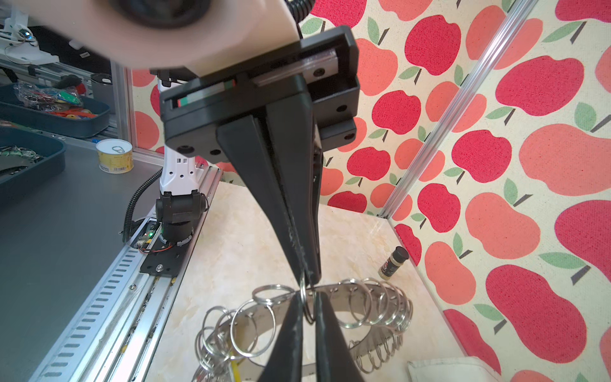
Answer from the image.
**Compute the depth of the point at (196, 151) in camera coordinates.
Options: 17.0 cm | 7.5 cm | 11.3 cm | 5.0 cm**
11.3 cm

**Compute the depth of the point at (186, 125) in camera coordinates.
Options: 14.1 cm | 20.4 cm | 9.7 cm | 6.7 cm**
9.7 cm

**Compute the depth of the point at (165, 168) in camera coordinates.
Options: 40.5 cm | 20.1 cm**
40.5 cm

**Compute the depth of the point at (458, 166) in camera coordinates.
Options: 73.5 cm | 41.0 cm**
73.5 cm

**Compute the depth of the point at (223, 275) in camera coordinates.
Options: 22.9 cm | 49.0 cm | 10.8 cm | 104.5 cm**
49.0 cm

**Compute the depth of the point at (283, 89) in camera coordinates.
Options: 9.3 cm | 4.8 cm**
9.3 cm

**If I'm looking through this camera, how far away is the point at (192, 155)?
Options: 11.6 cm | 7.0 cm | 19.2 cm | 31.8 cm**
11.6 cm

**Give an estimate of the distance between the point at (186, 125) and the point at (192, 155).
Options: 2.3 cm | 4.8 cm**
2.3 cm

